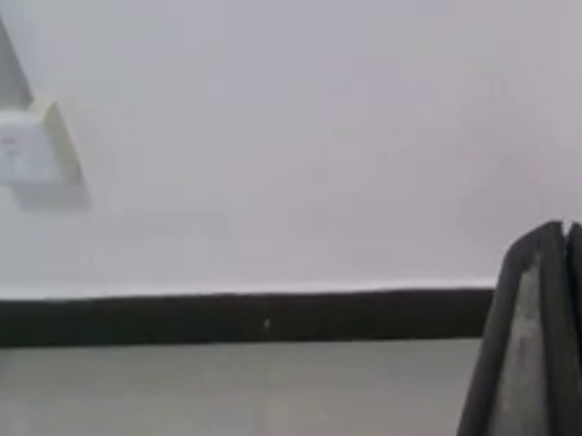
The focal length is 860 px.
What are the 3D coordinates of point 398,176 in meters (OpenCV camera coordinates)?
(0.087, -0.034, 0.690)

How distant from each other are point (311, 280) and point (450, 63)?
24.0cm

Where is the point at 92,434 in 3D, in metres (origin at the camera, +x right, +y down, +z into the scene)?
(-0.165, 0.186, 0.772)

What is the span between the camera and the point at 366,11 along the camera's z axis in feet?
2.02

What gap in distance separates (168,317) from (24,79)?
0.23m

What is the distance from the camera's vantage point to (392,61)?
63.3 cm

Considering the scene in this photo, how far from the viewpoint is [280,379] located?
0.78m

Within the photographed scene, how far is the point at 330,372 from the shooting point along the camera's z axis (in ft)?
2.54

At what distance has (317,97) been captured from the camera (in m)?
0.66

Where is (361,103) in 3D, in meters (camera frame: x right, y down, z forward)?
(0.055, -0.087, 0.657)

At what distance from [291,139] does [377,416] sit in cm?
24.7

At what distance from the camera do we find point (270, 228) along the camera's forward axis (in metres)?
0.74

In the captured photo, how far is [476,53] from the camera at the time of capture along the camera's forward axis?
0.62 metres

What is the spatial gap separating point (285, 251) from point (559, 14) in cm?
30.5

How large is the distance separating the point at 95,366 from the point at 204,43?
336mm

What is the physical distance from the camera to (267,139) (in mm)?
688

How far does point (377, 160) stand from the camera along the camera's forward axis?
684mm

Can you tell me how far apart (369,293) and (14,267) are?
0.994ft
